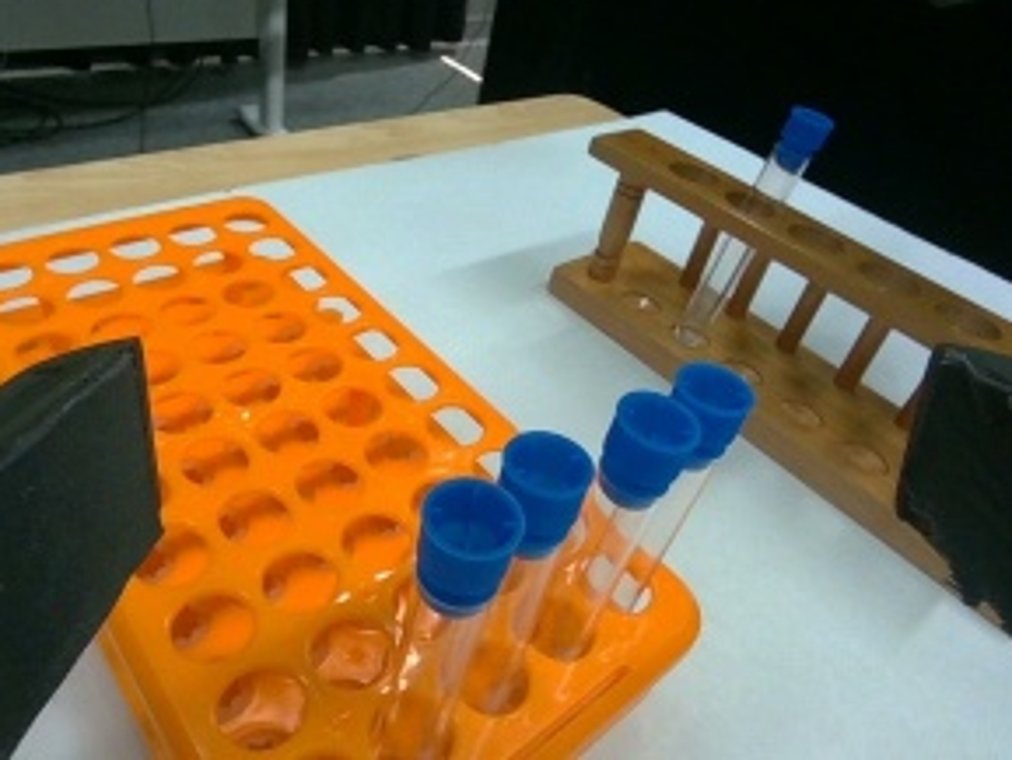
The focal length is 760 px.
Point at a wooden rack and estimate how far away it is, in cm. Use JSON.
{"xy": [828, 429], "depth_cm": 31.9}
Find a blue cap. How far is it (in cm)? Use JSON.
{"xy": [474, 513], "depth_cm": 12.4}
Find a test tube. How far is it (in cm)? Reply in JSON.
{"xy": [807, 124], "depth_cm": 28.7}
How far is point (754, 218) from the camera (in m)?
0.303
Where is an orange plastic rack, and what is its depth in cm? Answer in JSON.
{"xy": [316, 418], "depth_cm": 22.7}
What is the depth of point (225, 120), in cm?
197.2
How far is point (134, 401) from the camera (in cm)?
8.5
